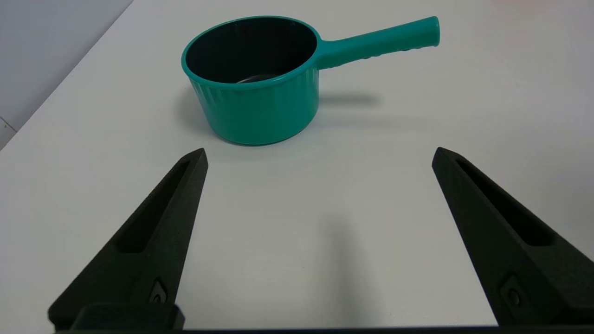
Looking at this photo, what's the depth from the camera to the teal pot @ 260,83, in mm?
205 millimeters
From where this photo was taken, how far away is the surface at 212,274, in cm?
18.2 centimeters
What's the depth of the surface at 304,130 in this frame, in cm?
26.5 centimeters
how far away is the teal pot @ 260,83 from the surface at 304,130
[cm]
7.1 centimeters
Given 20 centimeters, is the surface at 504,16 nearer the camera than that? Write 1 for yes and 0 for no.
0
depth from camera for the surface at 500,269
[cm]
7.9 centimeters
